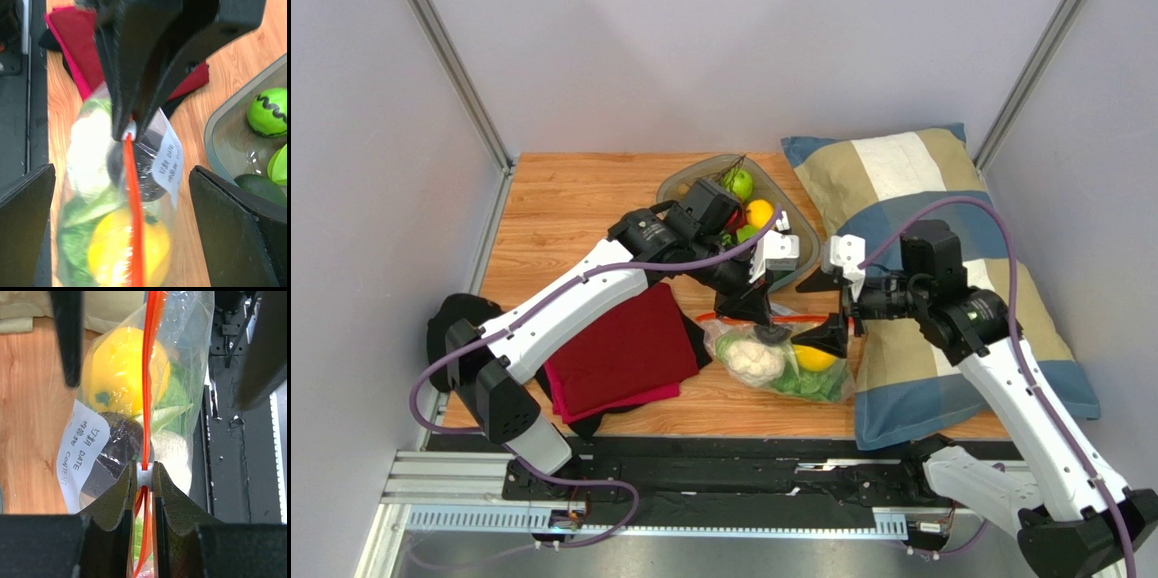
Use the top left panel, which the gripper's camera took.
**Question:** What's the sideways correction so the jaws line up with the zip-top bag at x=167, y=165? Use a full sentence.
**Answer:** The left/right gap between the gripper fingers and the zip-top bag at x=167, y=165 measures 3.8 cm right.

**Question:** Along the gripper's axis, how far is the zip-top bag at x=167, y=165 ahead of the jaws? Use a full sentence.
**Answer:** Along the tool axis, the zip-top bag at x=167, y=165 sits beyond the tool tip by 3.6 cm.

